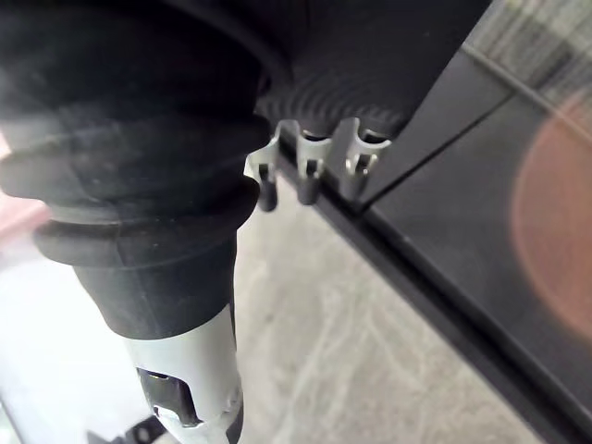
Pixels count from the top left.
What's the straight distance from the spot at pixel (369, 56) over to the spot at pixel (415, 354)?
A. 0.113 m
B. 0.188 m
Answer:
B
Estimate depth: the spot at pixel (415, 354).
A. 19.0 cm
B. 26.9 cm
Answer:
A
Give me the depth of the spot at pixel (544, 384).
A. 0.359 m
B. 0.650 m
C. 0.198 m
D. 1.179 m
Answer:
C
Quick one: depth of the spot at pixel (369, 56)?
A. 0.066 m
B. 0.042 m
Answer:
A
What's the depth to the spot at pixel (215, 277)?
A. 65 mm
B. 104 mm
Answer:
A
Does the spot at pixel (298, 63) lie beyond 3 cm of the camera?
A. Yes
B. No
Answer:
A
